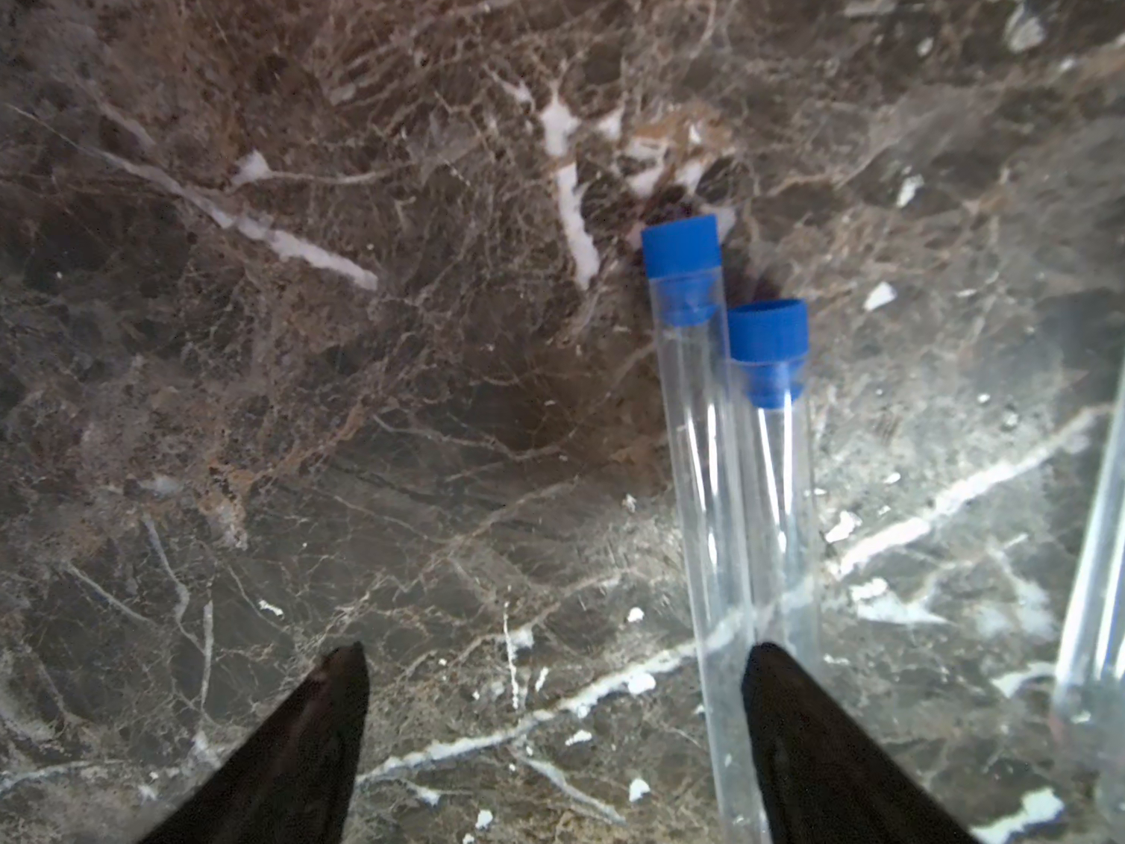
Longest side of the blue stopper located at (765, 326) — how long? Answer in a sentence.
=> I'd guess 23 mm.
